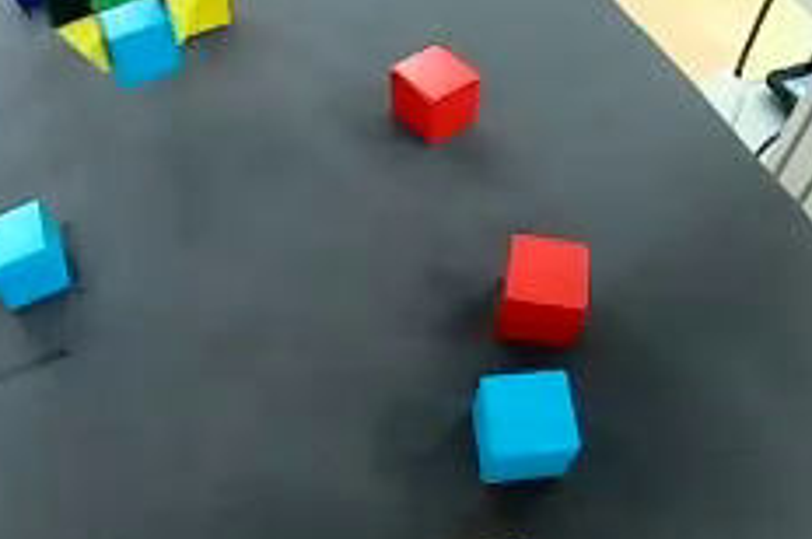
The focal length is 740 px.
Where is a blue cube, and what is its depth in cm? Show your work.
Pixel: (526, 418)
Edge pixels: (522, 376), (530, 478)
Apparent span = sqrt((530 - 522)^2 + (478 - 376)^2) = 102 px
Real span ≈ 3.5 cm
Depth = focal length * real span / apparent span = 740 * 3.5 / 102 = 25.4 cm
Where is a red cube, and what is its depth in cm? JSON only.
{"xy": [432, 85], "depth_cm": 32.3}
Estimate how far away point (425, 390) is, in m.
0.282
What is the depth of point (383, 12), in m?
0.397
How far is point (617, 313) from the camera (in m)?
0.300
